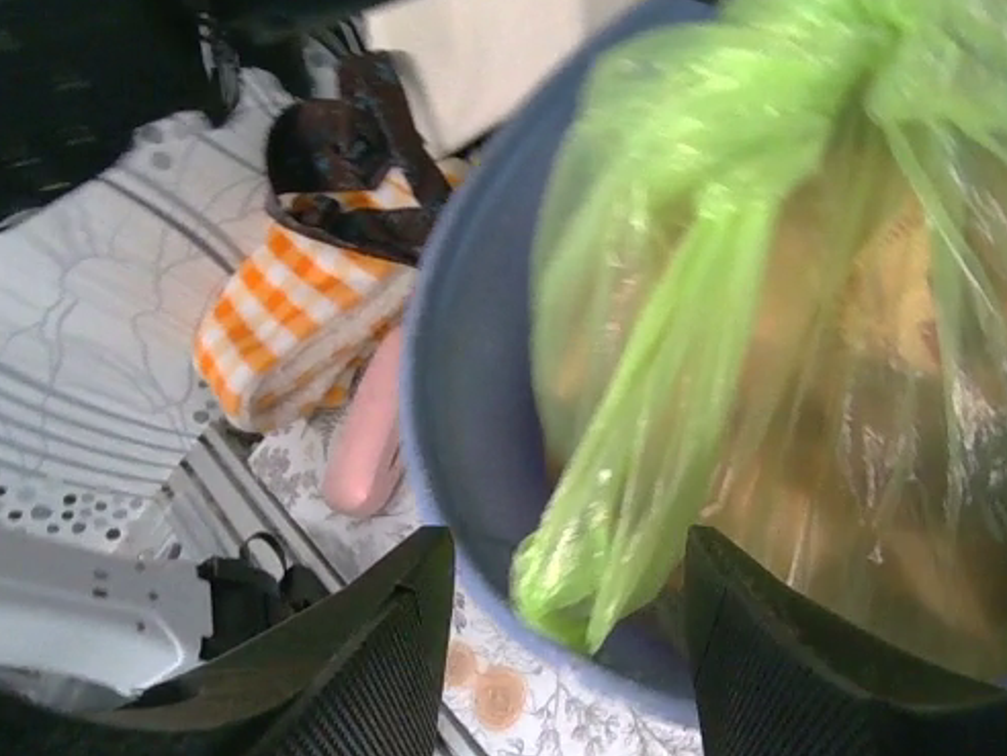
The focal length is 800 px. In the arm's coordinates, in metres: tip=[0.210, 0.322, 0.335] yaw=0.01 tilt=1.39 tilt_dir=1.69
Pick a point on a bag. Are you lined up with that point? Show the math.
Bag: pixel (594, 531)
Spot straight below the gripper: (613, 567)
Error right in the picture ≈ -0.002 m
Error up in the picture ≈ 0.007 m
Picture right, in the arm's axes = (cos(yaw), sin(yaw)) = (cos(0.01), sin(0.01)) = (1.000, 0.010)
Picture up, in the arm's axes = (-sin(yaw), cos(yaw)) = (-0.010, 1.000)
Move = error right * picture right + error up * picture up = -0.002 * (1.000, 0.010) + 0.007 * (-0.010, 1.000) = (-0.002, 0.007) m
New position = tip + move = (0.210, 0.322) + (-0.002, 0.007) = (0.208, 0.329) m
Distance to move = sqrt((-0.002)^2 + 0.007^2) = 0.007 m
Lined up (within 0.02 m)? 0.007 < 0.02, so yes
